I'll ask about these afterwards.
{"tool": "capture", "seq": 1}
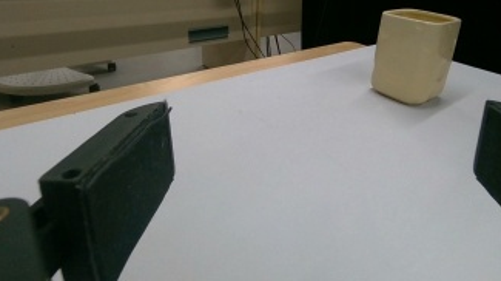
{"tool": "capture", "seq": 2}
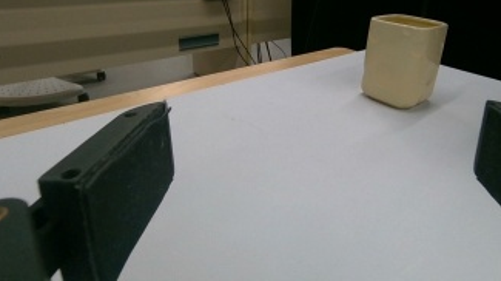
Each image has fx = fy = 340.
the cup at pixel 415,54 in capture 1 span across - 9.6 cm.
